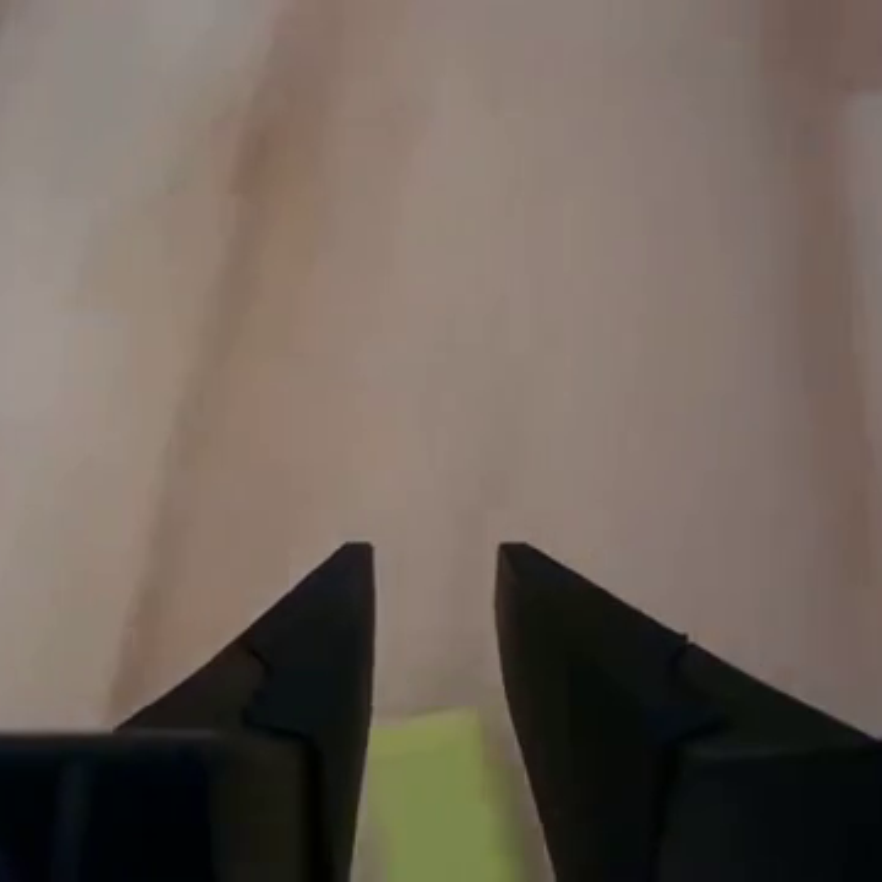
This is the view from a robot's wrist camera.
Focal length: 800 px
<question>How much further along its pointing direction must the tool tip go to reach the level of the neon yellow eraser at (432, 797)?</question>
<answer>Estimated 13mm.</answer>
